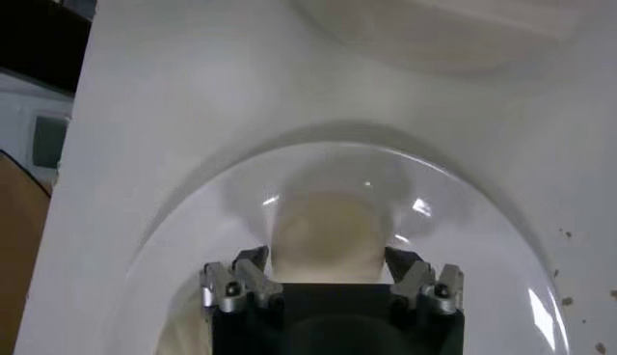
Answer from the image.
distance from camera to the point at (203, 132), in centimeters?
25.2 centimeters
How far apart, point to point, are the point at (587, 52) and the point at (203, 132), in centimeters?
31.7 centimeters
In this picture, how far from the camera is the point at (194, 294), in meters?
0.230 meters
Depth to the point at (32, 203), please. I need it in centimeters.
94.7 centimeters
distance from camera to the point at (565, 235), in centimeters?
24.2 centimeters
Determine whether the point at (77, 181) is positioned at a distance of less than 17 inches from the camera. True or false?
true
